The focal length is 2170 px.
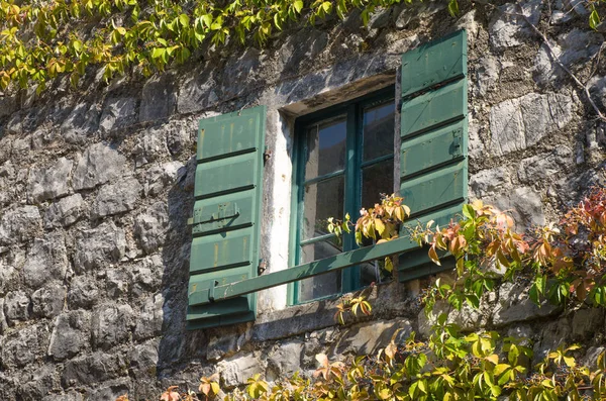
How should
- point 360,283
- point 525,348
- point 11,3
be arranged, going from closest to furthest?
point 525,348
point 360,283
point 11,3

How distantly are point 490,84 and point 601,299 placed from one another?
1745mm

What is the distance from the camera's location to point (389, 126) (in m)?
9.89

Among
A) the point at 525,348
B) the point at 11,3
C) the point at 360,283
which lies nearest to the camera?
the point at 525,348

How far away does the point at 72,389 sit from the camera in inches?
400

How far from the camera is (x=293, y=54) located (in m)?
10.3

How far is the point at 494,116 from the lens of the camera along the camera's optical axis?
8985 millimetres

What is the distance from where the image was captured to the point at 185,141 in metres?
10.6

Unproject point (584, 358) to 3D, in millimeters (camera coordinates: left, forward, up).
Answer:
(-1009, 7798, -565)

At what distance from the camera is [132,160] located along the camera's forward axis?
10.9 meters

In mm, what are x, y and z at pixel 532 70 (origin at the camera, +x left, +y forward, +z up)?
(-947, 8958, 537)

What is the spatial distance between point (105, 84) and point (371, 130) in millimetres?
2025

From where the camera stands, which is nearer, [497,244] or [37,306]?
[497,244]

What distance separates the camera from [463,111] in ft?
29.5

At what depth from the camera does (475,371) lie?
26.4 ft

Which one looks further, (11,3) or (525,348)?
(11,3)

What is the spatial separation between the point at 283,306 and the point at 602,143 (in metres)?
1.86

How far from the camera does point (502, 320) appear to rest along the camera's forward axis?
825 cm

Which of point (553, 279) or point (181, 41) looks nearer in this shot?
point (553, 279)

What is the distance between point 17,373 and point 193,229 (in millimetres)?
1293

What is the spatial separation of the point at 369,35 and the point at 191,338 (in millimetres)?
1601

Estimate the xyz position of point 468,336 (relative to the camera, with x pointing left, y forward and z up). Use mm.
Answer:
(-615, 8095, -508)

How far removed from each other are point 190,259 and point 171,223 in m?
0.47
